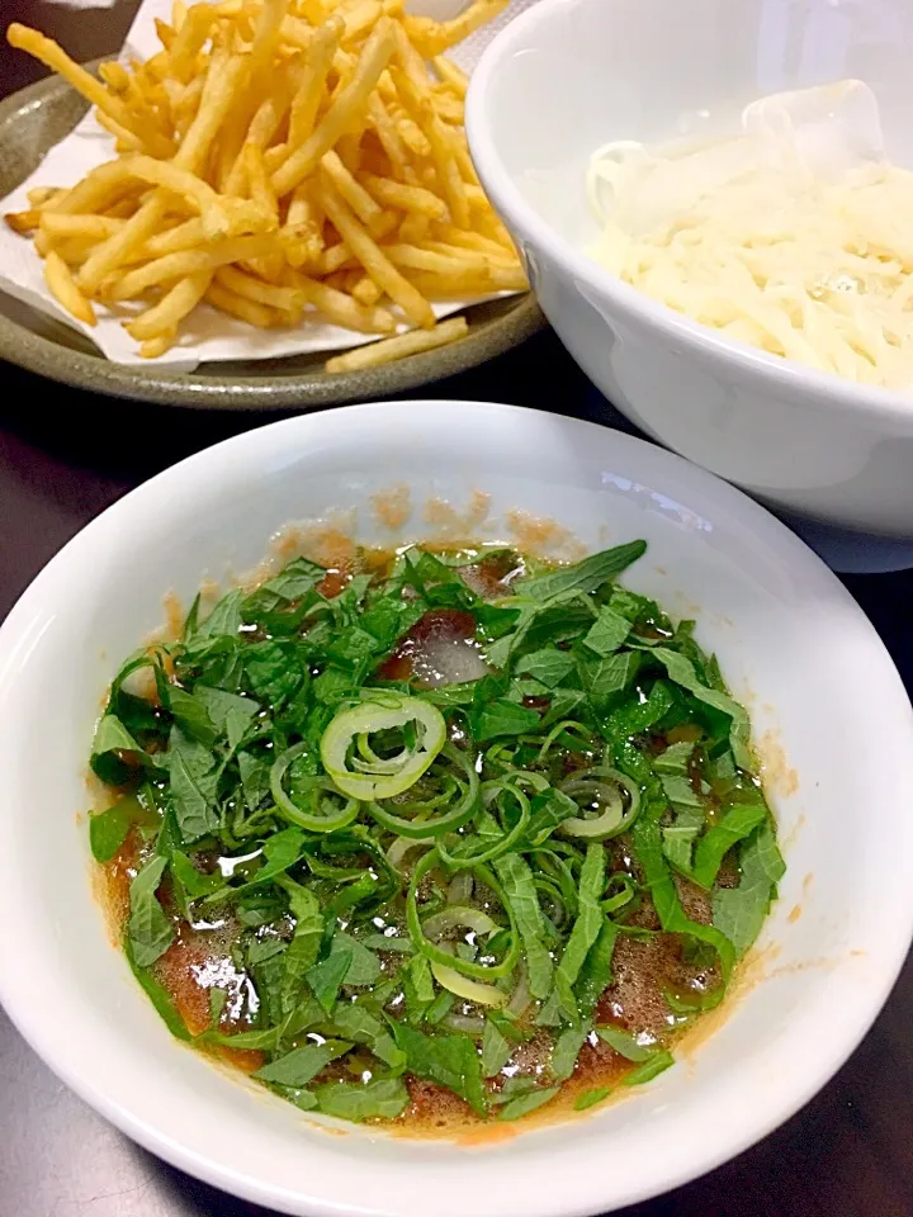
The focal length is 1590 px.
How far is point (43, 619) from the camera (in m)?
0.242
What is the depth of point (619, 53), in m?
0.309
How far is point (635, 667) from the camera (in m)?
0.263
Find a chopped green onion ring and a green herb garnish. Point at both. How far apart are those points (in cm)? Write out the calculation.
Chopped green onion ring: at (440, 951), depth ≈ 23.1 cm
Green herb garnish: at (435, 830), depth ≈ 24.1 cm
Offset across the image ≈ 1.6 cm
Depth offset = 24.1 - 23.1 = 1.0 cm
Total distance = √(offset across the image² + depth offset²) = √(1.6² + 1.0²) = 1.9 cm
